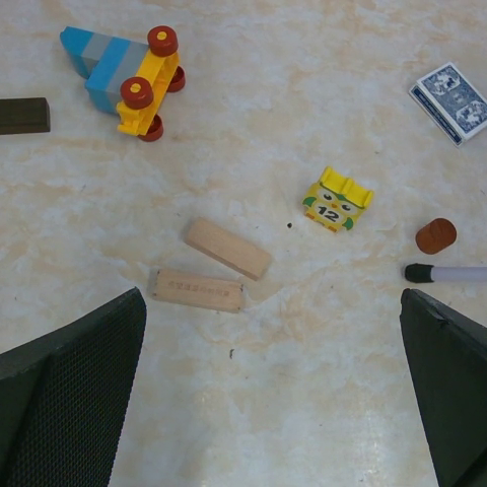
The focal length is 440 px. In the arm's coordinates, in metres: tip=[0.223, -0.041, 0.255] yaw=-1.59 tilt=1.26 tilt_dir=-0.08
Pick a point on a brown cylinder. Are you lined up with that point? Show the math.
Brown cylinder: pixel (437, 235)
Spot straight below the gripper: (218, 371)
Error right in the picture ~ 0.204 m
Error up in the picture ~ 0.128 m
Picture right, in the arm's axes = (cos(yaw), sin(yaw)) = (cos(-1.59), sin(-1.59)) = (-0.019, -1.000)
Picture up, in the arm's axes = (-sin(yaw), cos(yaw)) = (1.000, -0.019)
Move = error right * picture right + error up * picture up = 0.204 * (-0.019, -1.000) + 0.128 * (1.000, -0.019) = (0.124, -0.206) m
Target = tip + move = (0.223, -0.041) + (0.124, -0.206) = (0.347, -0.247) m
Distance to move = sqrt(0.124**2 + (-0.206)**2) = 0.240 m
Lined up (within 0.02 m)? 0.240 >= 0.02, so no
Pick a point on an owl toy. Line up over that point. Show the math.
Owl toy: pixel (336, 200)
Spot straight below the gripper: (218, 371)
Error right in the picture ~ 0.091 m
Error up in the picture ~ 0.142 m
Picture right, in the arm's axes = (cos(yaw), sin(yaw)) = (cos(-1.59), sin(-1.59)) = (-0.019, -1.000)
Picture up, in the arm's axes = (-sin(yaw), cos(yaw)) = (1.000, -0.019)
Move = error right * picture right + error up * picture up = 0.091 * (-0.019, -1.000) + 0.142 * (1.000, -0.019) = (0.140, -0.094) m
Target = tip + move = (0.223, -0.041) + (0.140, -0.094) = (0.363, -0.135) m
Distance to move = sqrt(0.140**2 + (-0.094)**2) = 0.169 m
Lined up to begin with (within 0.02 m)? 0.169 >= 0.02, so no
